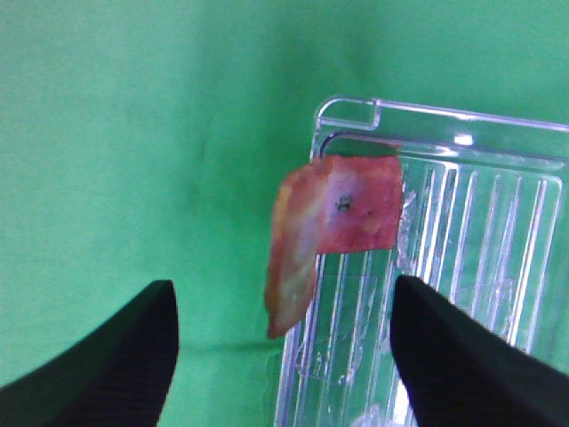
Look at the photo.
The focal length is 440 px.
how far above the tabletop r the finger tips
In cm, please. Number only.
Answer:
8.1
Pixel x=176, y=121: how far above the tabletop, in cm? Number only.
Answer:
0.0
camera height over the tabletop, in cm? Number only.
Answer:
19.7
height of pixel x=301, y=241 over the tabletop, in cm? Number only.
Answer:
8.5
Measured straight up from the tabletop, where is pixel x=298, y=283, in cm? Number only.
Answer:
8.3
